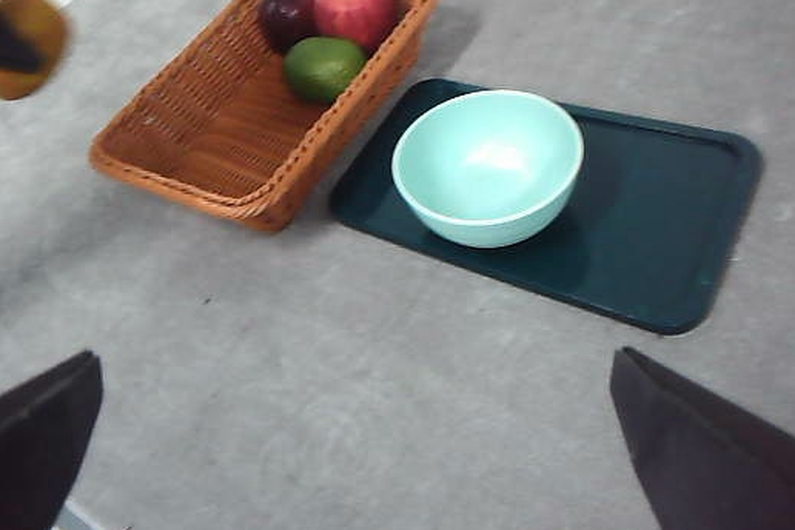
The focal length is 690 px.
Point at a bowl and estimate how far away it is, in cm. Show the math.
Position in the image: (489, 165)
Edges: (427, 226), (552, 102)
Size in the image = sqrt((552 - 427)^2 + (226 - 102)^2) = 176 px
Real size ≈ 11.9 cm
Distance from the camera = focal length * real size / size in the image = 690 * 11.9 / 176 = 46.7 cm
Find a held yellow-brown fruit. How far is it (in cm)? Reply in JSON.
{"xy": [40, 17], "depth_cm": 43.0}
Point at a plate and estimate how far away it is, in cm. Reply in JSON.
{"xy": [666, 221], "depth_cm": 44.4}
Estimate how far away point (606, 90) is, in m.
0.537
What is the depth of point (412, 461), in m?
0.388
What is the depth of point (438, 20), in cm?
64.9
